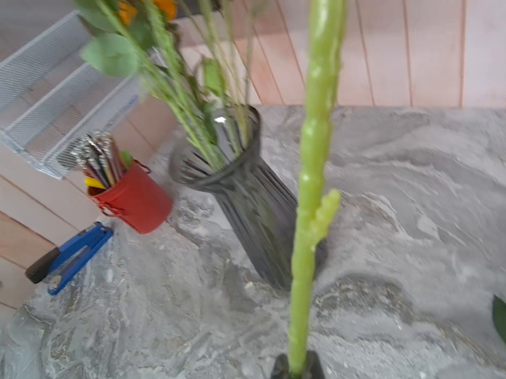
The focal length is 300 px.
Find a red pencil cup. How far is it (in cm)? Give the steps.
Location: (134, 199)
Opposite edges: (118, 181), (153, 229)
Apparent size = sqrt((153 - 118)**2 + (229 - 181)**2) = 59 px
True size ~ 11.0 cm
Depth = focal length * true size / apparent size = 300 * 11.0 / 59 = 55.9 cm
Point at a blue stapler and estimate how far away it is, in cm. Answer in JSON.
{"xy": [61, 263], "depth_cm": 59.7}
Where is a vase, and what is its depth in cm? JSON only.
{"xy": [257, 201], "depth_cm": 32.0}
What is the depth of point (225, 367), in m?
0.380
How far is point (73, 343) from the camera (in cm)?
50.3
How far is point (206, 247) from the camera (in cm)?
51.8
